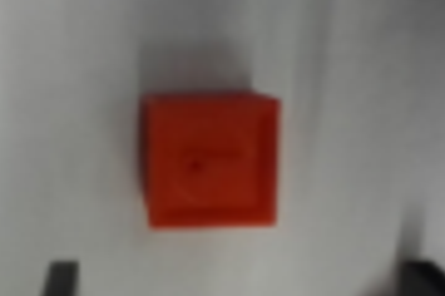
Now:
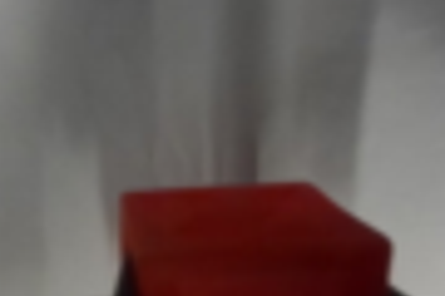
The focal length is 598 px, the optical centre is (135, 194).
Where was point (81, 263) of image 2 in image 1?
hidden
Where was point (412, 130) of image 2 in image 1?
[443, 87]
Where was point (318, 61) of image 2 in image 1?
[375, 28]
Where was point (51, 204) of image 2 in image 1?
hidden
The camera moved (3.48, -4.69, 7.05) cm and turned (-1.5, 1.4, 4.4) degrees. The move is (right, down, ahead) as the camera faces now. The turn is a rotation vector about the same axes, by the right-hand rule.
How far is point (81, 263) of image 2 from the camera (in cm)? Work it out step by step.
In image 1: hidden, so can't triangulate
Depth: about 22.9 cm
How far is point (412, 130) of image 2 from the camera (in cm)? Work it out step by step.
In image 1: (443, 87)
Lens distortion: small
Corrected for the turn = (443, 87) rotated by (1.5, -1.4, -4.4) degrees = (417, 50)
Parallax in y = 50 - 130 = -80 px
Pixels from centre = 50 - 194 = -144 px
Depth = (focal length * move down - pixels from centre * move ahead) / parallax = (598 * (-4.69) - (-144) * 7.05) / (-80) = (-2804.62 - (-1015.2)) / (-80) = -1789.42 / (-80) = 22.4 cm
